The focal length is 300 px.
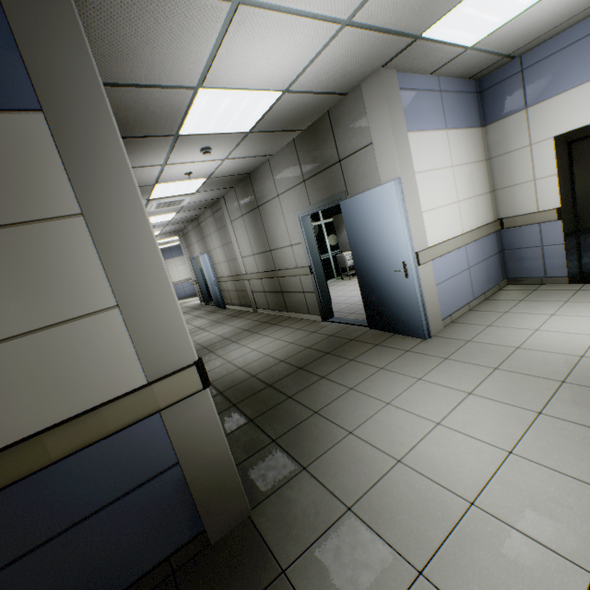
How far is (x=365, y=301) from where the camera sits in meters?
4.61

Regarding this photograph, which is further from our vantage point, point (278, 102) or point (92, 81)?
point (278, 102)

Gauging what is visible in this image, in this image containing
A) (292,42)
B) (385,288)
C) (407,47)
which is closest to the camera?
(292,42)

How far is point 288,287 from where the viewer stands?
665cm

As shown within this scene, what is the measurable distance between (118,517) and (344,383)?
91.6 inches

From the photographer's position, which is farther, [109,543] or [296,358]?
[296,358]

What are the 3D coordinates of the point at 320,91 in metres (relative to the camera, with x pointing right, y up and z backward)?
(0.30, 2.42, -3.52)

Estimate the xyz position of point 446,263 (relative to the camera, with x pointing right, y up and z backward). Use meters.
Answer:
(2.13, 0.45, -4.14)

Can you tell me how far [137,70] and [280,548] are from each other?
11.5 feet

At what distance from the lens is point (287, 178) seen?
5.41 metres

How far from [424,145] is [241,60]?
2.51 meters

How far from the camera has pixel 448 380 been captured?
288 centimetres

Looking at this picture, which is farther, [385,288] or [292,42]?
[385,288]

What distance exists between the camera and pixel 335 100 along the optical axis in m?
3.88

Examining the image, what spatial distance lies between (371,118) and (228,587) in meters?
4.45

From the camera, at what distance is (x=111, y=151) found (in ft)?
5.10

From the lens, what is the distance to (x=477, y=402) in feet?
8.12

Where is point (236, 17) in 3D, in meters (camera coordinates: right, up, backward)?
(-0.41, 1.96, -2.09)

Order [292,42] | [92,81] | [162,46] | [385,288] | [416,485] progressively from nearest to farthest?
[92,81] → [416,485] → [162,46] → [292,42] → [385,288]

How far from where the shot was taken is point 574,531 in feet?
4.69

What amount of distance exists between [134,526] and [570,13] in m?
6.18

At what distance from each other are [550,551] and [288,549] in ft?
4.29

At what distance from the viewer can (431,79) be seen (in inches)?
154
